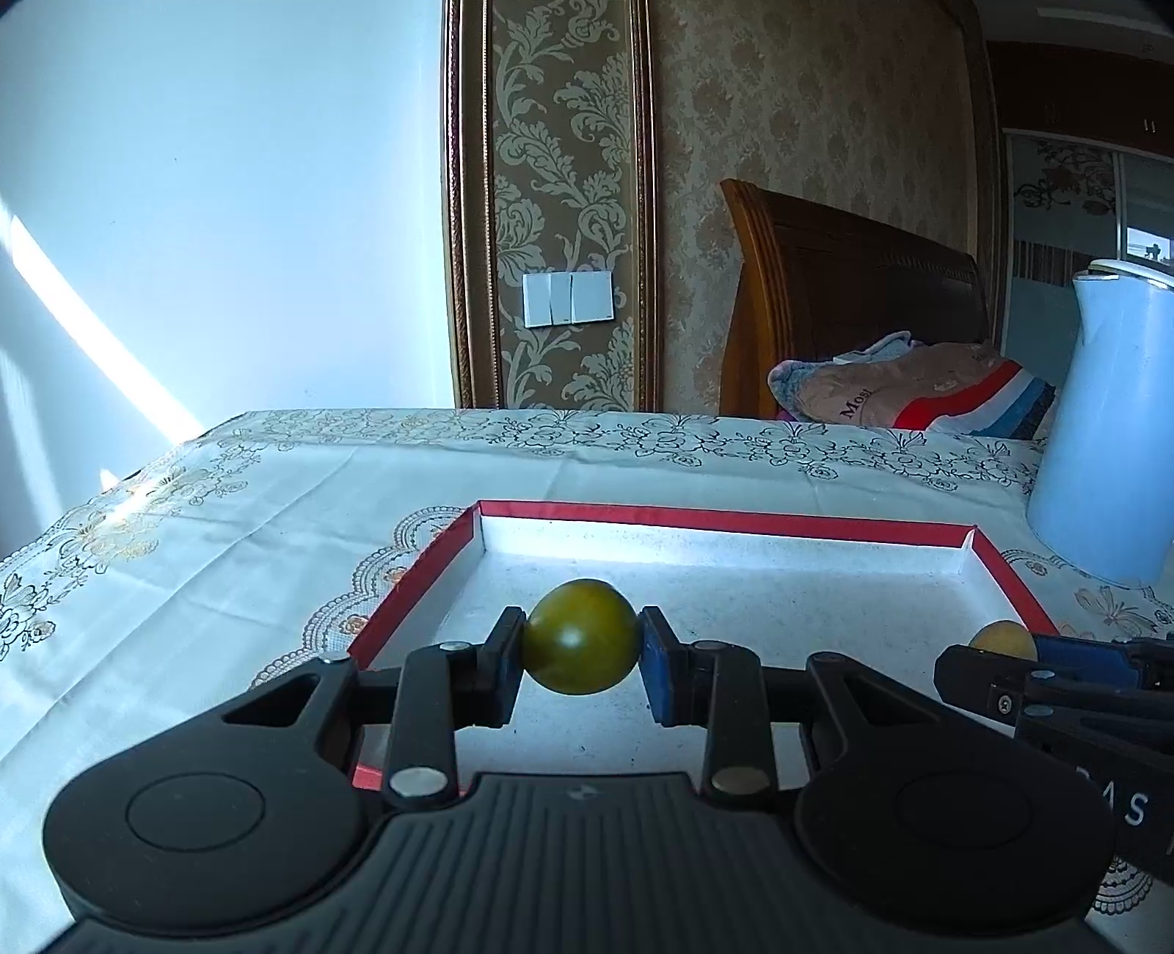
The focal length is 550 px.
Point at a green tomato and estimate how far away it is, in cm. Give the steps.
Pixel: (580, 641)
Edges: (581, 579), (581, 694)
Apparent span = 694 - 579 = 115 px
Real span: about 3.1 cm
Depth = focal length * real span / apparent span = 550 * 3.1 / 115 = 14.8 cm
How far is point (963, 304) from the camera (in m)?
1.762
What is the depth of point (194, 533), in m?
0.356
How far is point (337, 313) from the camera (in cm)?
75.9
